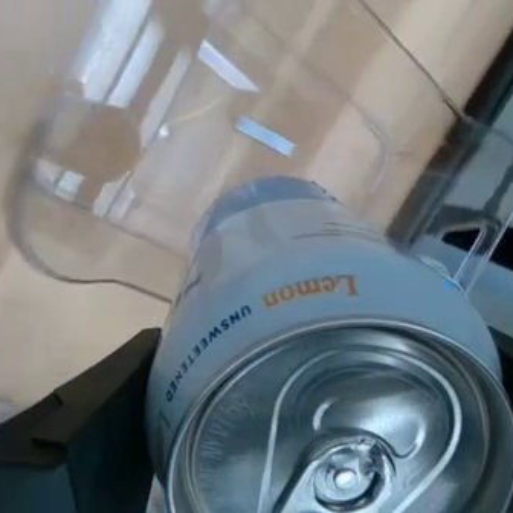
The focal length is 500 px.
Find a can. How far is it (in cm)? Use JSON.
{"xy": [332, 434], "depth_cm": 6.9}
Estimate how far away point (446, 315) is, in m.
0.070
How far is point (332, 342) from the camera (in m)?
0.066
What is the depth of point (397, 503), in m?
0.076
